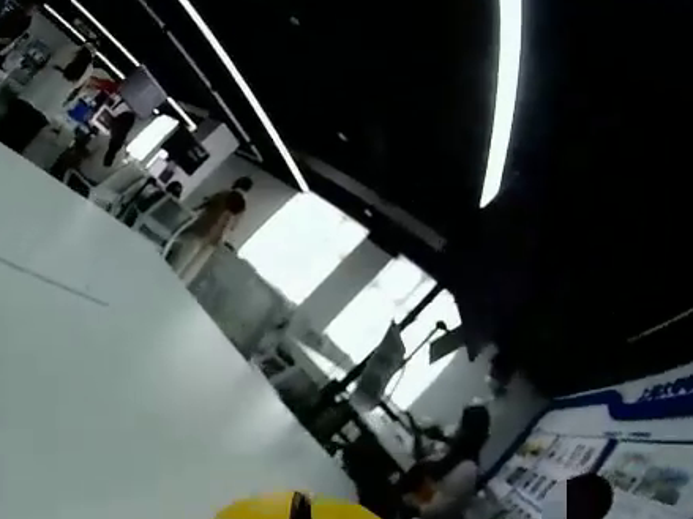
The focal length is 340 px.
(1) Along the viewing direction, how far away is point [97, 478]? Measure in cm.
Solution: 15.4 centimeters
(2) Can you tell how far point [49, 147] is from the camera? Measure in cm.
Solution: 186.7 centimeters
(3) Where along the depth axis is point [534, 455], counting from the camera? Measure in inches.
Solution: 106.4 inches
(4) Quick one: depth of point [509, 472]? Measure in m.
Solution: 2.825 meters
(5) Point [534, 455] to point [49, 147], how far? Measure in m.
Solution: 5.465 meters
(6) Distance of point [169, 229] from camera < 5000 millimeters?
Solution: yes
